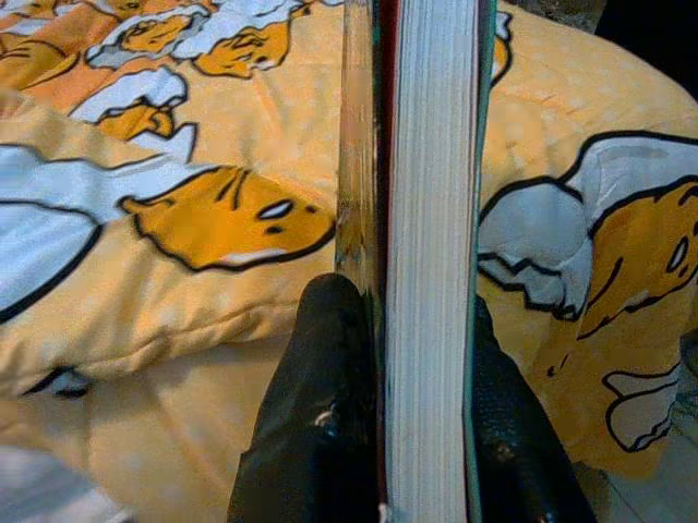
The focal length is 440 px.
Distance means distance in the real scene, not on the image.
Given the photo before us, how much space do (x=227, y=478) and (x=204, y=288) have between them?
0.115 metres

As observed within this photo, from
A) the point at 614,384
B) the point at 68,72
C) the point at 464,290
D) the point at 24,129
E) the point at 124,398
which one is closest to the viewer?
the point at 464,290

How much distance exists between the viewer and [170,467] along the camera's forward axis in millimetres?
257

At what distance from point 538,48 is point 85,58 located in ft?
1.828

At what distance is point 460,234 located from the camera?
2.45 inches

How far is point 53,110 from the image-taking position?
0.411 metres

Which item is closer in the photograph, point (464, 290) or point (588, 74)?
point (464, 290)

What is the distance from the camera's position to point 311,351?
0.070m

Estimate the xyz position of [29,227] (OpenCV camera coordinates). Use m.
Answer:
(-0.190, -0.018, 0.266)

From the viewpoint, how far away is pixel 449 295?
62 mm

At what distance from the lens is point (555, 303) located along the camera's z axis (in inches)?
12.85

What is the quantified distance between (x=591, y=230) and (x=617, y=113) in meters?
0.096

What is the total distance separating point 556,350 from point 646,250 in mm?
109

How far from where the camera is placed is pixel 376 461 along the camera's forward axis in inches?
2.42

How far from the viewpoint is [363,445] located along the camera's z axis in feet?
0.200

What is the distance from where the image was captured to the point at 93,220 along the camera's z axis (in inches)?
11.13

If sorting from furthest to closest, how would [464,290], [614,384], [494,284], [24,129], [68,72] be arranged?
[68,72] → [614,384] → [24,129] → [494,284] → [464,290]

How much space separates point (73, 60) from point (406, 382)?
27.31 inches

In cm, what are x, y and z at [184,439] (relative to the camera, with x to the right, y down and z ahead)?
(-9.2, 10.4, 25.3)

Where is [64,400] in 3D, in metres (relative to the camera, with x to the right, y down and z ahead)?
(-0.155, 0.079, 0.245)

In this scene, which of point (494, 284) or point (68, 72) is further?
point (68, 72)

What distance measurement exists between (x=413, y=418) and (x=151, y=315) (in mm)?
204

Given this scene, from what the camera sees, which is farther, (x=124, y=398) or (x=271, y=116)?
(x=271, y=116)
